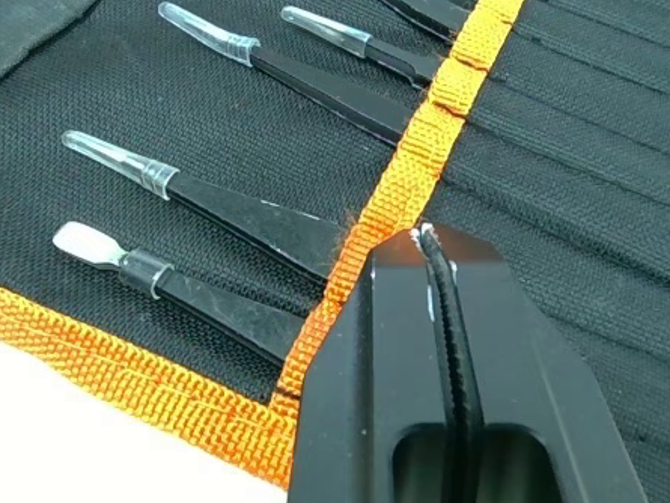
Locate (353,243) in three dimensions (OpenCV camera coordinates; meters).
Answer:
(0.003, -0.002, 0.108)

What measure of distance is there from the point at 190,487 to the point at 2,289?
0.155 feet

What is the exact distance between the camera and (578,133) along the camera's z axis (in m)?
0.119

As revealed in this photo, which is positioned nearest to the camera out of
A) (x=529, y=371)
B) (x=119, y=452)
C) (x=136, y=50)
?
(x=529, y=371)

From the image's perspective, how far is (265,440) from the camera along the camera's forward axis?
0.312ft

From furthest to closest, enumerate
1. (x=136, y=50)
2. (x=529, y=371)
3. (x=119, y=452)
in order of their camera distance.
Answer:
(x=136, y=50) > (x=119, y=452) > (x=529, y=371)

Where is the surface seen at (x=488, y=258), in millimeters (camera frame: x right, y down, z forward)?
(21, 1, 81)

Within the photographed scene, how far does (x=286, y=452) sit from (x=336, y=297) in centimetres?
2.6

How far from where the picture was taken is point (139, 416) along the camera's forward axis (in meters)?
0.098

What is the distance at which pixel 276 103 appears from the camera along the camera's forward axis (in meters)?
0.123

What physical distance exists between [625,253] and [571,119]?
3.2 cm

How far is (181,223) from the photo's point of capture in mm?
111

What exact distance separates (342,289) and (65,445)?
0.166 ft

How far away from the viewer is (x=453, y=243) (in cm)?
8.8

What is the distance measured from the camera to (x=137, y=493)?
3.72 inches

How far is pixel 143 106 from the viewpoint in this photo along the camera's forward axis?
122 millimetres

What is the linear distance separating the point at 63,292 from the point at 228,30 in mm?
67

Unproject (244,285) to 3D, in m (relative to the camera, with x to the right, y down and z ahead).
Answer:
(-0.016, 0.006, 0.105)

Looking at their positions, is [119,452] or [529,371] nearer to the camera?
[529,371]

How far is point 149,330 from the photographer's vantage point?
102mm

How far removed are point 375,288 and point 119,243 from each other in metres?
0.056

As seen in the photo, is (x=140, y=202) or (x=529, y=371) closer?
(x=529, y=371)
